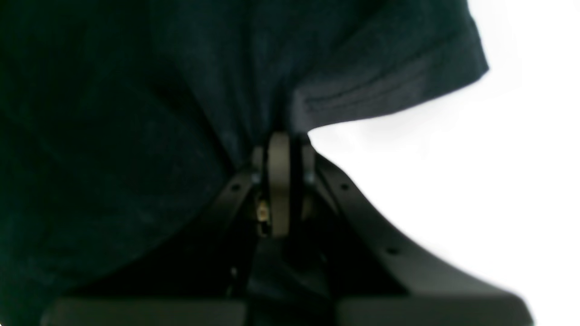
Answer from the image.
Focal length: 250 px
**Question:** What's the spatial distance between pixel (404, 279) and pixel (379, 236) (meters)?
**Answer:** About 0.013 meters

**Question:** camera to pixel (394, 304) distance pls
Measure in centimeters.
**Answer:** About 3.7 centimeters

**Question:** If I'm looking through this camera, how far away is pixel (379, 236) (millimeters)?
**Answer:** About 61 millimeters

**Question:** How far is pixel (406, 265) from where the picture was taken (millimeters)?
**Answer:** About 52 millimeters

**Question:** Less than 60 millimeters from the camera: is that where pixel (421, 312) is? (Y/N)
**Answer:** Y

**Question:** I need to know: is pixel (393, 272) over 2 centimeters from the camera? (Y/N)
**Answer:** Y

